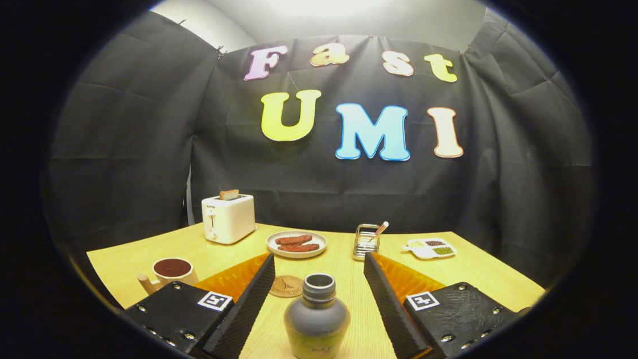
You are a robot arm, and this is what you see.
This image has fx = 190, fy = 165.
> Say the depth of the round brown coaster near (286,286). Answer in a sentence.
The distance between the lens and the round brown coaster near (286,286) is 35cm.
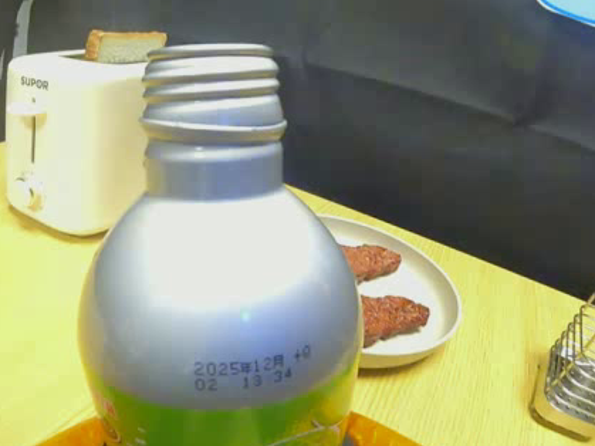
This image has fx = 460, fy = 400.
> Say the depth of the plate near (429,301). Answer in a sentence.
The distance between the lens and the plate near (429,301) is 40cm.
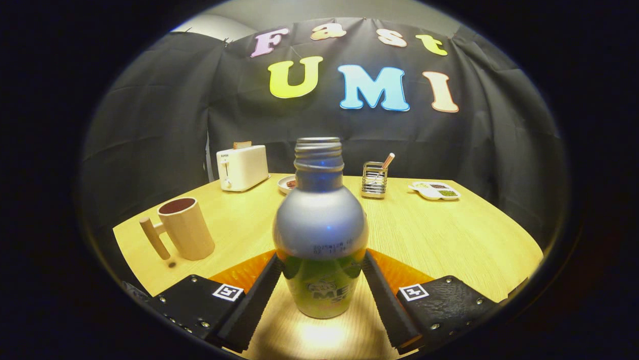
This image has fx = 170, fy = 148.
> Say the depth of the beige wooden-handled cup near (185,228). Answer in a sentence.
The distance between the lens and the beige wooden-handled cup near (185,228) is 19cm.
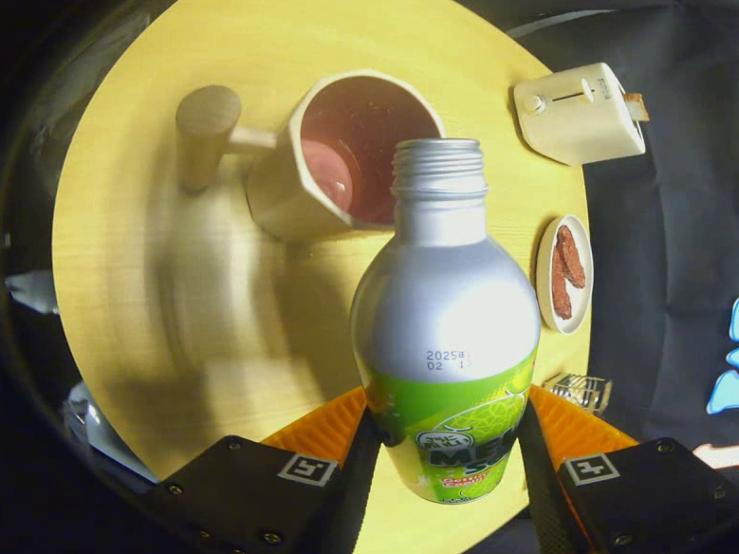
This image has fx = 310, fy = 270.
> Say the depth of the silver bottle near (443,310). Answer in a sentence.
The distance between the lens and the silver bottle near (443,310) is 8cm.
